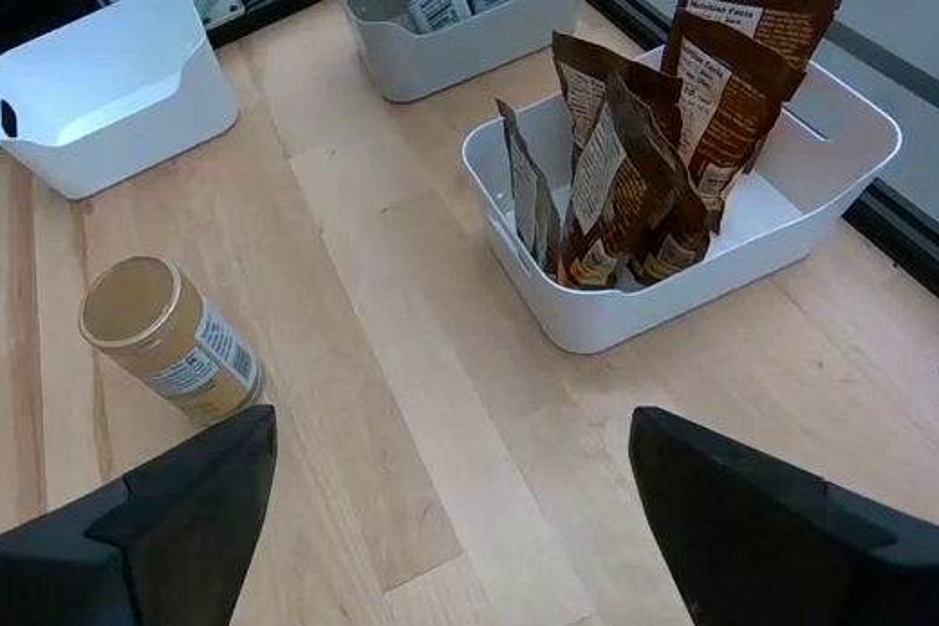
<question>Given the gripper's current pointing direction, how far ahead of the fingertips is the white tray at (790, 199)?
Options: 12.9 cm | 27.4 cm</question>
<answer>27.4 cm</answer>
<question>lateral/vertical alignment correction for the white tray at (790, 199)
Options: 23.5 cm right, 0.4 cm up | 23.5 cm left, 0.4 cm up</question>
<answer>23.5 cm right, 0.4 cm up</answer>
